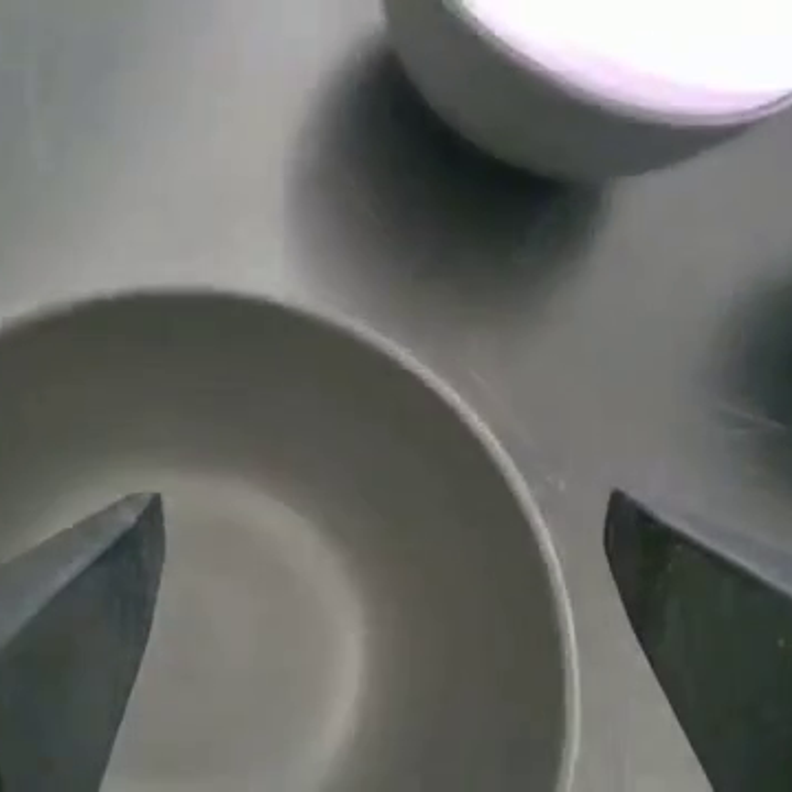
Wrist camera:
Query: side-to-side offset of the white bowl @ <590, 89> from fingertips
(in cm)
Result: I'd say 5.9cm right.
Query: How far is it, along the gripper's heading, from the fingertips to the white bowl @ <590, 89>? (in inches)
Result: The white bowl @ <590, 89>: 4.2in.
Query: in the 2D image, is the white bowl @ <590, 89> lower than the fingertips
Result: No.
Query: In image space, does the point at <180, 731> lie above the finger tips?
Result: No.
